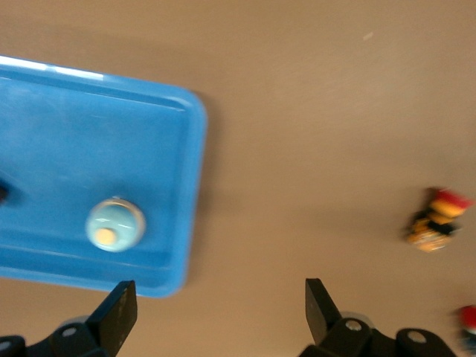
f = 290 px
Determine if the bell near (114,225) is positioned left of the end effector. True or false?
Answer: true
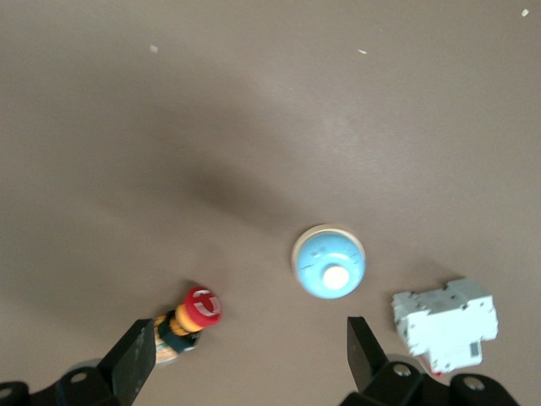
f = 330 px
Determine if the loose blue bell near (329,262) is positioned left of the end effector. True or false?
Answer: false
